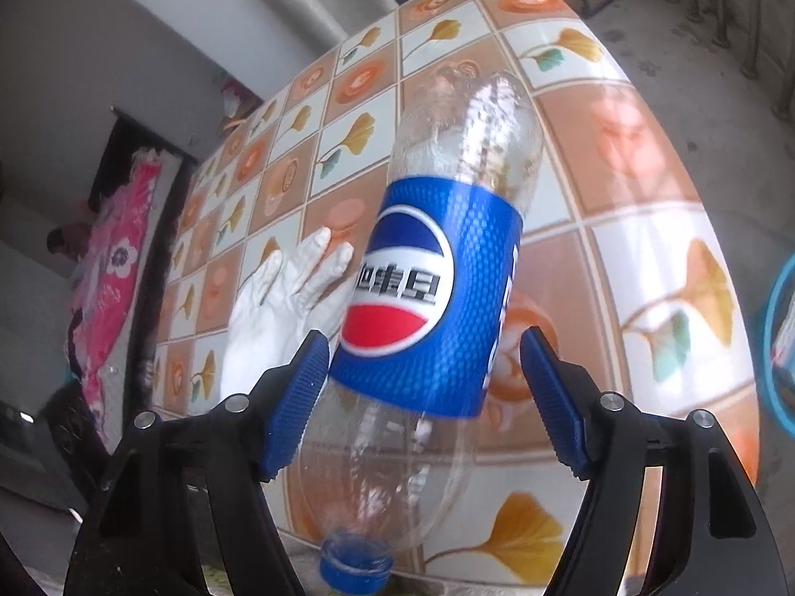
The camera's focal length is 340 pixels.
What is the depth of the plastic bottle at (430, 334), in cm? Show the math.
Physical size ≈ 4.7 cm
Opposite edges: (348, 309), (494, 354)
Apparent size = √((494 − 348)² + (354 − 309)²) = 153 px
Distance = focal length × physical size ÷ apparent size = 340 × 4.7 ÷ 153 = 10.4 cm
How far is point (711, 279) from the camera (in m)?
0.10
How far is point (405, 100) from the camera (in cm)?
24.3
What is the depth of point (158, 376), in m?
0.33
